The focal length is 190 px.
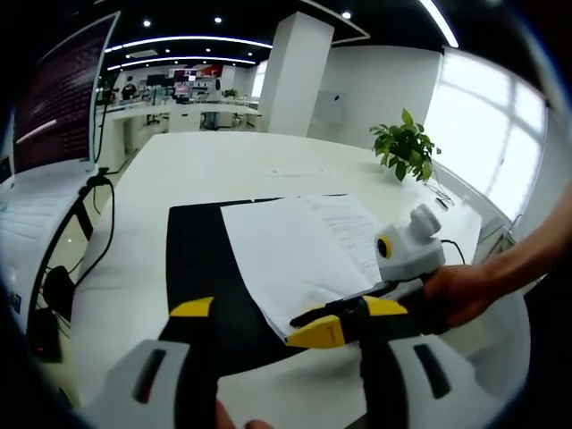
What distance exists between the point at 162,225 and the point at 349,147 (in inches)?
54.74

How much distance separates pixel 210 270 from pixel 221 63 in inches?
311.26

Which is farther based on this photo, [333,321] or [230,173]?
[230,173]

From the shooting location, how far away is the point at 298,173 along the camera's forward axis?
0.62m

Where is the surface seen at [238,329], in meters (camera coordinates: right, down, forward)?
(-0.059, 0.137, 0.188)

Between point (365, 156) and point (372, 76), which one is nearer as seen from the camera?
point (365, 156)

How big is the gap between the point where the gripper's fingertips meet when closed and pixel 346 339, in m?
0.07

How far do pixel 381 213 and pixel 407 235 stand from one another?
0.39 meters

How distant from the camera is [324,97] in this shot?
3.10m

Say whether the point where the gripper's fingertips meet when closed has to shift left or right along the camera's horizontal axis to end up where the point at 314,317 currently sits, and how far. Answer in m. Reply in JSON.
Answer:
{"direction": "right", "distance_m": 0.027}

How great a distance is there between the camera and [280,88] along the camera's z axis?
7.734ft

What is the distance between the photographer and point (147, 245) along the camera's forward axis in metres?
0.25

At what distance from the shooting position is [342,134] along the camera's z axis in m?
3.04

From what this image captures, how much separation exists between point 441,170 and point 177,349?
2703 mm

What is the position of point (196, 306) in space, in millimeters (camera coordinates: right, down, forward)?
(-49, 49, 83)

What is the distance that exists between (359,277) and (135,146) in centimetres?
368.2

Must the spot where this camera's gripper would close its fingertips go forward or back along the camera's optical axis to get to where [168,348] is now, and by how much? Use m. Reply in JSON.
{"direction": "back", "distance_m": 0.071}

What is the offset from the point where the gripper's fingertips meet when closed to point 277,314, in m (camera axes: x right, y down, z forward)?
(-0.017, 0.068, 0.099)

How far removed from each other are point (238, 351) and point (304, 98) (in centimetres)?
322.9

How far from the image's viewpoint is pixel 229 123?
4.44 meters

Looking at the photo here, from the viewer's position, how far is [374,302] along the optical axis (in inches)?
3.76

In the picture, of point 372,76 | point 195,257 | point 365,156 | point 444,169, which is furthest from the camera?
point 372,76

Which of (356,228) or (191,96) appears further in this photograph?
(191,96)

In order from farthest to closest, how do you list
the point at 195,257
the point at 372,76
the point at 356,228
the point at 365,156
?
the point at 372,76, the point at 365,156, the point at 356,228, the point at 195,257

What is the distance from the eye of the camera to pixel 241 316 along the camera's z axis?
0.20m

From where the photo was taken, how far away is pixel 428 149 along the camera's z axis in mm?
757

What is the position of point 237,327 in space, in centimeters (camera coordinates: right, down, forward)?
(-6.1, 13.5, 19.0)
